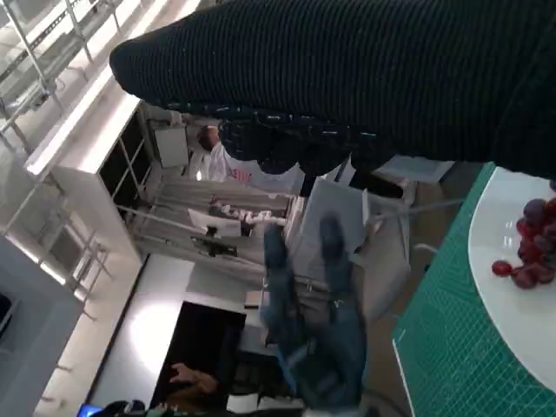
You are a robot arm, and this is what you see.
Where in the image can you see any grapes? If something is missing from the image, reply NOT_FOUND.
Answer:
<526, 248>
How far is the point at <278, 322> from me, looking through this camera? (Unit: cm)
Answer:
25.4 cm
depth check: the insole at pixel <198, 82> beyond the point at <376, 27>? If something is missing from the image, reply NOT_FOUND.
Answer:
NOT_FOUND
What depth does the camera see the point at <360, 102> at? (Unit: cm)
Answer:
6.5 cm
